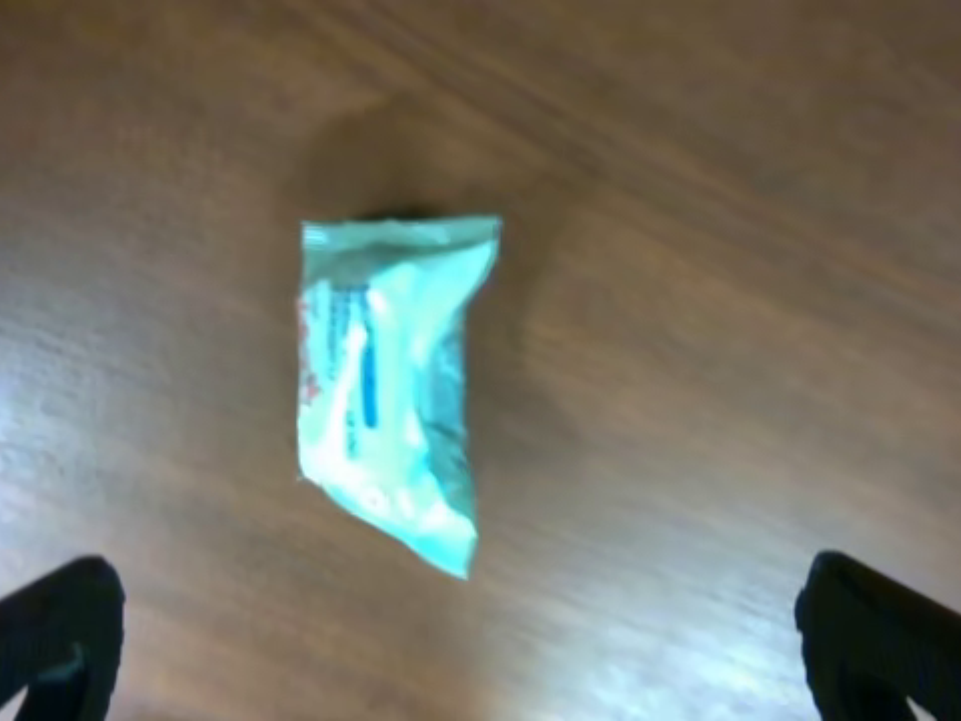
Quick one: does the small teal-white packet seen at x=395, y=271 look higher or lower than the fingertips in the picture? higher
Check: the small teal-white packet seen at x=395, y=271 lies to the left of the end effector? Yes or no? yes
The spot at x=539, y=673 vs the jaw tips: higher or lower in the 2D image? lower
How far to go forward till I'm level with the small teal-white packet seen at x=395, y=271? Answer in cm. 12.7
